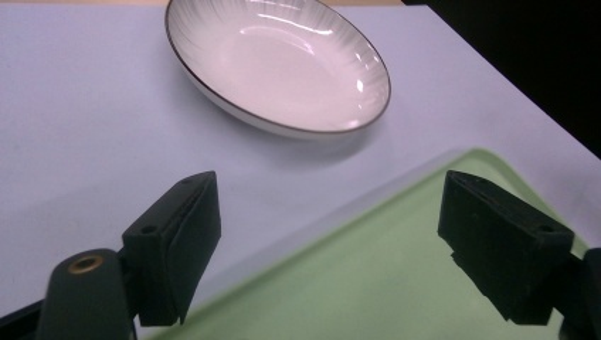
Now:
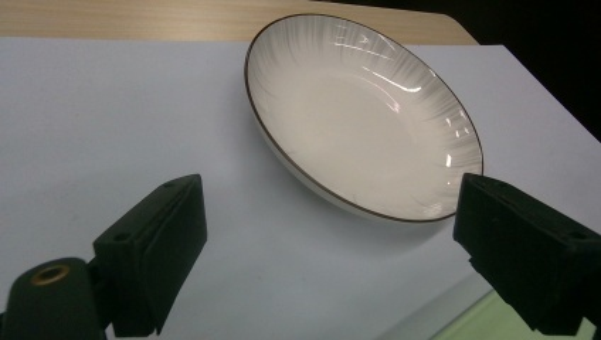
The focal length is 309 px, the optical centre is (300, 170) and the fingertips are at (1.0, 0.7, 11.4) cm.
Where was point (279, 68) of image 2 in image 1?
[203, 23]
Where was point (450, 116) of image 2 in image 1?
[359, 52]
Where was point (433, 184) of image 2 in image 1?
[349, 107]
